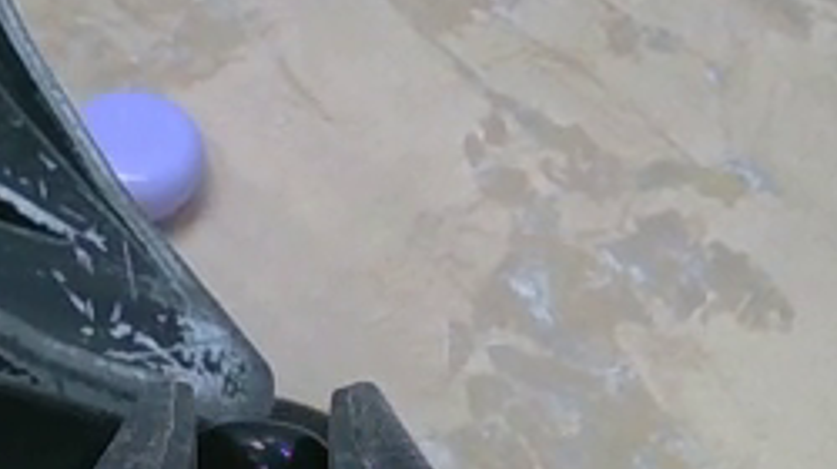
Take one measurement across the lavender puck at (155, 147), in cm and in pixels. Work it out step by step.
Physical size ≈ 4.6 cm
Endpoints: (118, 91), (193, 203)
Apparent size = √((193 − 118)² + (203 − 91)²) = 135 px
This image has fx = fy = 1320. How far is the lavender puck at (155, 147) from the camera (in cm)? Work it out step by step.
Distance = focal length × physical size / apparent size = 1320 × 4.6 / 135 = 45.0 cm
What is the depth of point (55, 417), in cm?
17.5
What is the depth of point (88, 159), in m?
0.178
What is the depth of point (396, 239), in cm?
44.4
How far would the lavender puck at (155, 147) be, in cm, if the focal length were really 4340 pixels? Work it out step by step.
Distance = focal length × physical size / apparent size = 4340 × 4.6 / 135 = 147.9 cm
